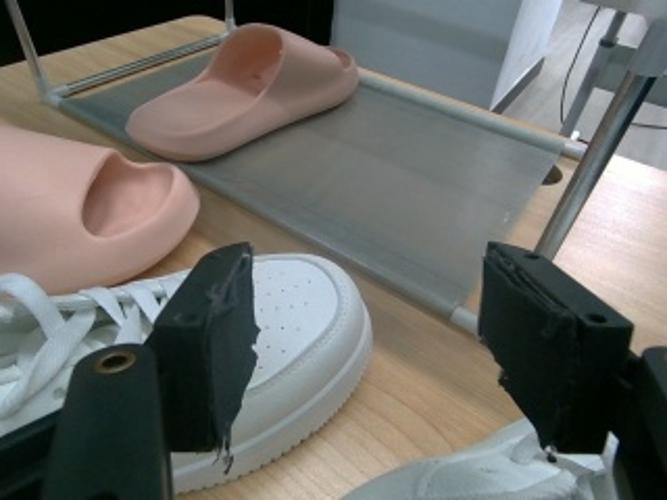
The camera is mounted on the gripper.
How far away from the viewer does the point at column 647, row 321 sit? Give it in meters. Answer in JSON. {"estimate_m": 0.294}
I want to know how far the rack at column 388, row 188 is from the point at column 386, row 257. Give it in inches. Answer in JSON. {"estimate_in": 3.3}
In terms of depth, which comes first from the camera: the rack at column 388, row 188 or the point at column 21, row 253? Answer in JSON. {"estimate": "point at column 21, row 253"}
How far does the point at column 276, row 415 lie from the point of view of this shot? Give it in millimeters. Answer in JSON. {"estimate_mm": 196}
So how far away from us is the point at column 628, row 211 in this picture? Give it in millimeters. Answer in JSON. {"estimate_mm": 378}
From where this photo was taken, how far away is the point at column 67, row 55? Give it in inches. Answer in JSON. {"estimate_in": 21.2}
